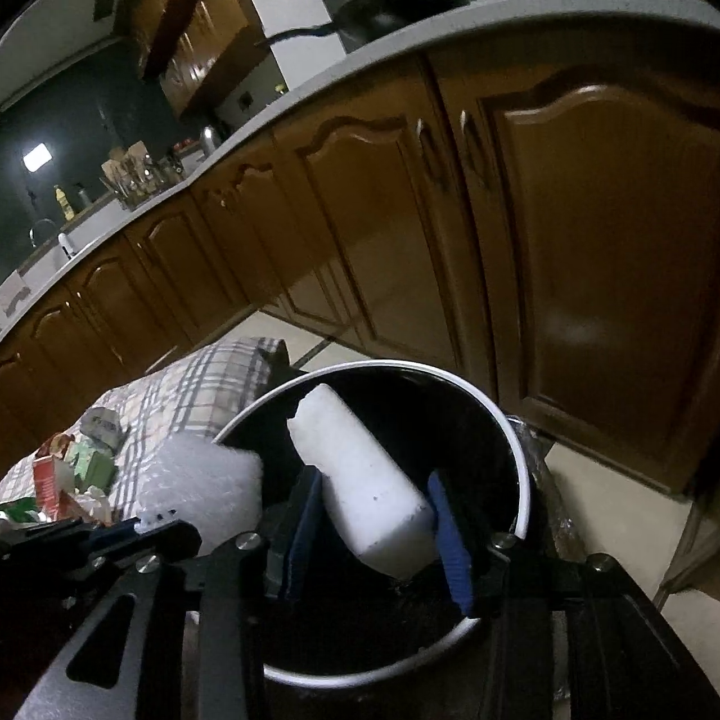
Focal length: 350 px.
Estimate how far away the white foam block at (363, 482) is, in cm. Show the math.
True size ≈ 2.9 cm
Endpoints: (328, 513), (392, 459)
Apparent size = sqrt((392 - 328)^2 + (513 - 459)^2) = 84 px
Depth = focal length * true size / apparent size = 350 * 2.9 / 84 = 12.1 cm
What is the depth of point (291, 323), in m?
1.30
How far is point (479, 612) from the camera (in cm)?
6.5
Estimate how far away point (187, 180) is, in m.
1.10
